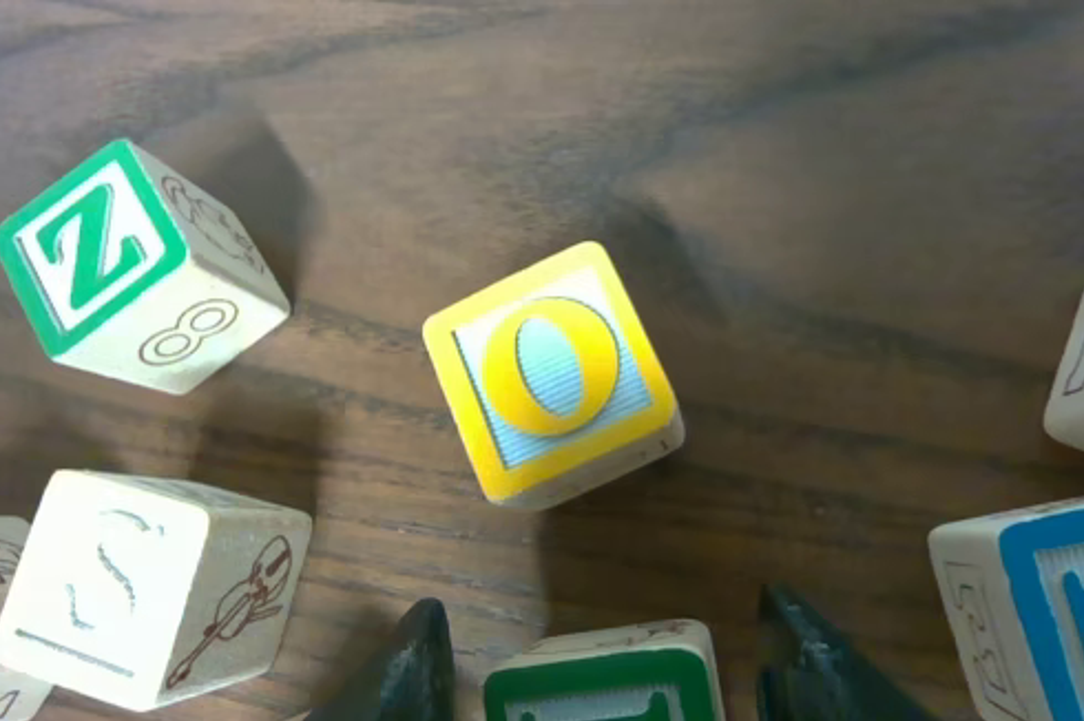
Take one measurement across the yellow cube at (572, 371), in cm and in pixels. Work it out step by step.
Actual size ≈ 2.9 cm
Opposite edges: (458, 425), (646, 337)
Size in pixels = √((646 - 458)² + (425 - 337)²) = 208 px
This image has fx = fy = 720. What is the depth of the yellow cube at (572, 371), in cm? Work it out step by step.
Depth = focal length · actual size / size in pixels = 720 · 2.9 / 208 = 10.0 cm
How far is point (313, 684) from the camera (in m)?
0.13
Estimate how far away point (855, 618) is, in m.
0.12
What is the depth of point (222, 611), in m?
0.11
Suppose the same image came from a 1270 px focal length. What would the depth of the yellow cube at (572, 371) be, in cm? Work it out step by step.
Depth = focal length · actual size / size in pixels = 1270 · 2.9 / 208 = 17.7 cm
